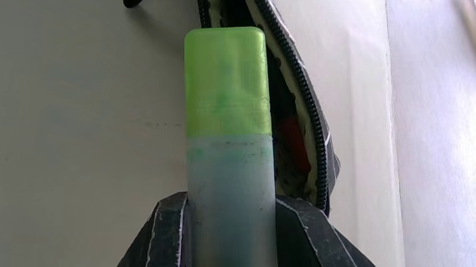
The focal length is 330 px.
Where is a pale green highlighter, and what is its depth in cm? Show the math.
Position in the image: (230, 177)
Edge pixels: (189, 200), (274, 197)
Size in the image = √((274 − 189)² + (200 − 197)²) = 85 px
Physical size ≈ 2.3 cm
Depth = focal length × physical size / size in the image = 330 × 2.3 / 85 = 8.9 cm
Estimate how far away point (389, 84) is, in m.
0.281
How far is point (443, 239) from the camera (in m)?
0.283
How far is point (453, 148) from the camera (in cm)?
31.5
